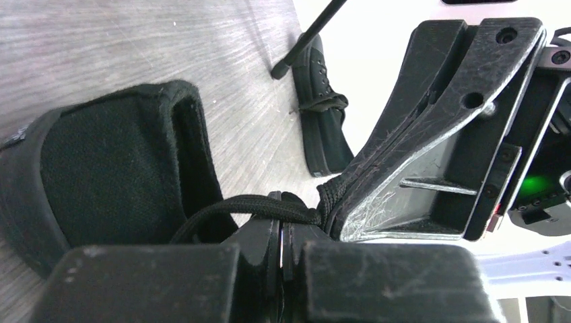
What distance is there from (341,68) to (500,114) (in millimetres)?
532

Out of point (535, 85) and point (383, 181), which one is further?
point (535, 85)

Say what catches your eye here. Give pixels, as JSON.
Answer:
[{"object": "laces", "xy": [259, 205]}]

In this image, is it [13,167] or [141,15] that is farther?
[141,15]

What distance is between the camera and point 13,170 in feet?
0.30

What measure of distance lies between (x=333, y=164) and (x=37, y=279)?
1.202 feet

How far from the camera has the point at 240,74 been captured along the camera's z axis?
297mm

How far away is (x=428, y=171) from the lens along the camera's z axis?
0.13 metres

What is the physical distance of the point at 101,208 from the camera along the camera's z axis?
0.296 feet

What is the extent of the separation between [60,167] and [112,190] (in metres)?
0.02

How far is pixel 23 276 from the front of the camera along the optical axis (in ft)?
0.35

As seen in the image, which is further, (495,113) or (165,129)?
(495,113)

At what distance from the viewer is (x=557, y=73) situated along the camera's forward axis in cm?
12.8

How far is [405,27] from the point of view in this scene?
1.852ft

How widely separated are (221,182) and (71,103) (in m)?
0.12

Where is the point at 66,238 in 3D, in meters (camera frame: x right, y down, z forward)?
(-0.069, 0.024, 0.090)

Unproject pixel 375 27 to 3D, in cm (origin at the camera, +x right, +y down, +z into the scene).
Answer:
(17.9, -26.8, 57.6)

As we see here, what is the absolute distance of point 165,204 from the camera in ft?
0.32
